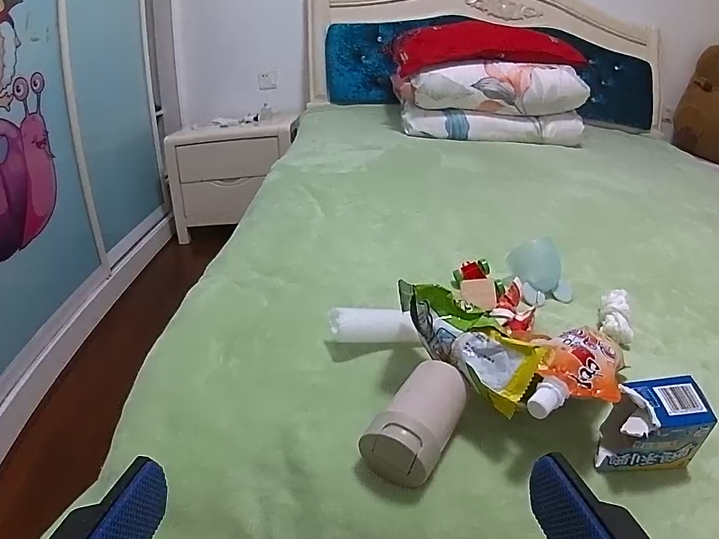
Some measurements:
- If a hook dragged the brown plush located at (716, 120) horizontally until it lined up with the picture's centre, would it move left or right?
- Left
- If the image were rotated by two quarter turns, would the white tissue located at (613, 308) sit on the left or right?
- Left
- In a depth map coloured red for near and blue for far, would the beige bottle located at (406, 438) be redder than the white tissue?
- Yes
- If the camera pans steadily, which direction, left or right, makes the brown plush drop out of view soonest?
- Left
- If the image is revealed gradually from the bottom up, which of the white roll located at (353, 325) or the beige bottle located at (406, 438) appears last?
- The white roll
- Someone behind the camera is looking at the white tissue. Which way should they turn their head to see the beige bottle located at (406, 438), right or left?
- Left
